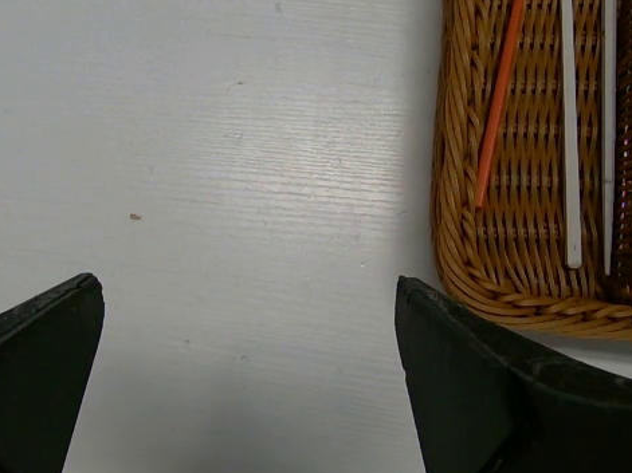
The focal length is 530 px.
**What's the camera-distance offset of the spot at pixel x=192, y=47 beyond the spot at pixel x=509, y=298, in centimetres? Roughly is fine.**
6 cm

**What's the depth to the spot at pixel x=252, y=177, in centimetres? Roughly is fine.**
31 cm

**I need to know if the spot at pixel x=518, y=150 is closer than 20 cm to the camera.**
no

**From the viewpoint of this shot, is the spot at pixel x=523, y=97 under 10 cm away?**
no

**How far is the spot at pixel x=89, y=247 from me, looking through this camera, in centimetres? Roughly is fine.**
30 cm

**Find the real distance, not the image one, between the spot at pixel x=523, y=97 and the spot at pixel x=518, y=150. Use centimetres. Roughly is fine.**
3 cm

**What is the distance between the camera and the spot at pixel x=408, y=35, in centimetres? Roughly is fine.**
32 cm

